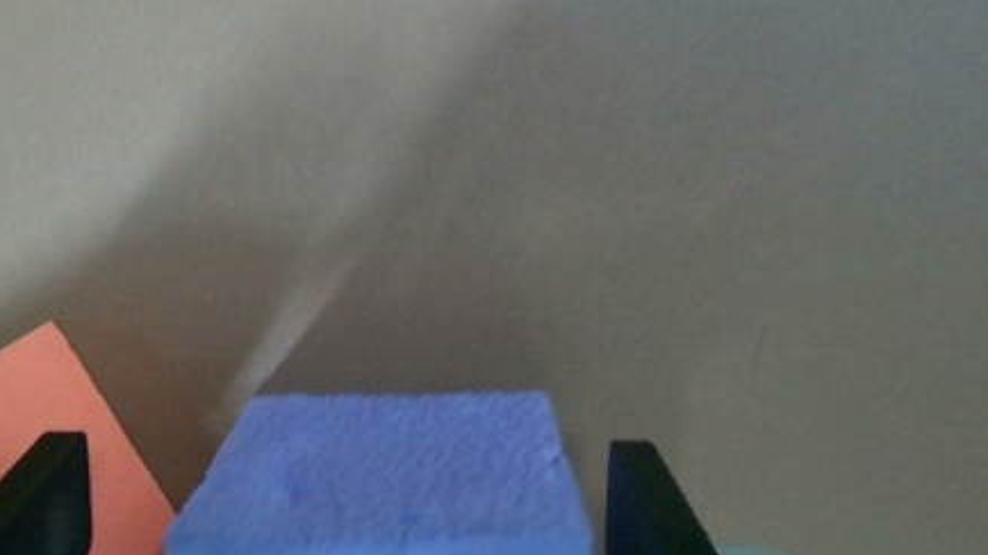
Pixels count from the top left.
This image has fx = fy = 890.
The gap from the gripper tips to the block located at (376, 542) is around 43 mm.
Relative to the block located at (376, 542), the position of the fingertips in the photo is higher.
